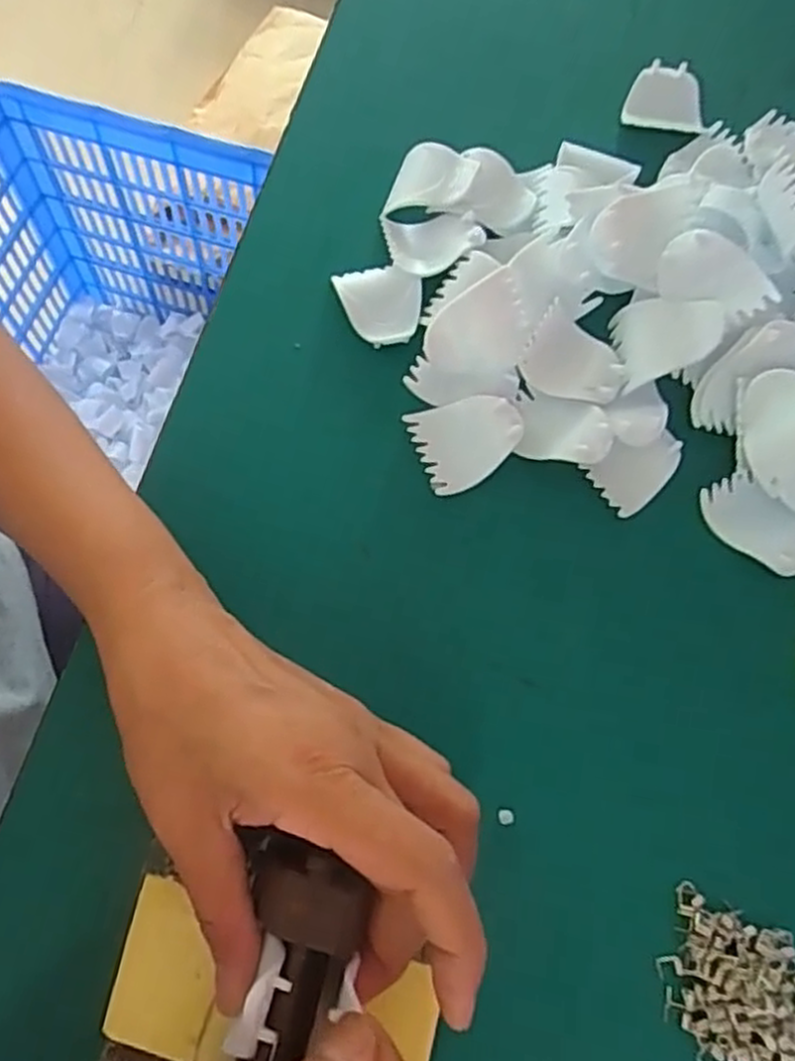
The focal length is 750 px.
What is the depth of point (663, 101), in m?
0.385
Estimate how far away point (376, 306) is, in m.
0.342
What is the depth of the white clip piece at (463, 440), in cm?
32.4
